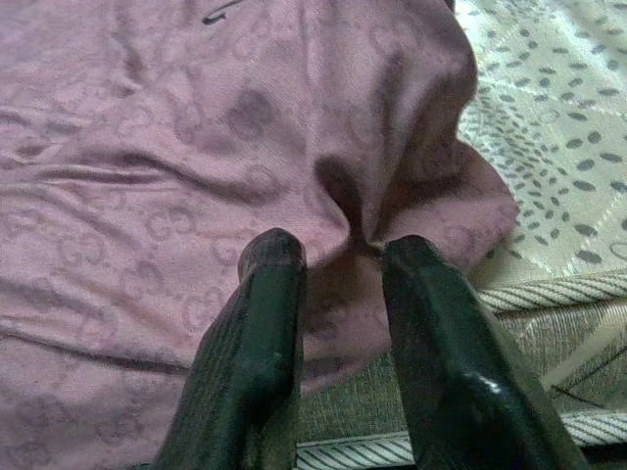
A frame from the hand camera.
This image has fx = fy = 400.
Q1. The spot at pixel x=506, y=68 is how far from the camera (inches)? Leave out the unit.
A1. 8.6

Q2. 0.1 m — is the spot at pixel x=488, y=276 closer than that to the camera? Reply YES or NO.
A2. NO

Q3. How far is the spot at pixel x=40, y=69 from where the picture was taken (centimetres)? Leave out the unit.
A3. 29.7

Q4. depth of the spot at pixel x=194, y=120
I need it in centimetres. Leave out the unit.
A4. 14.0

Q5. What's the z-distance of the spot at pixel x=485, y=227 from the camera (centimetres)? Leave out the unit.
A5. 14.7

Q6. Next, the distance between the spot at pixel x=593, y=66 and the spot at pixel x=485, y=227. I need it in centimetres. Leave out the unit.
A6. 12.8

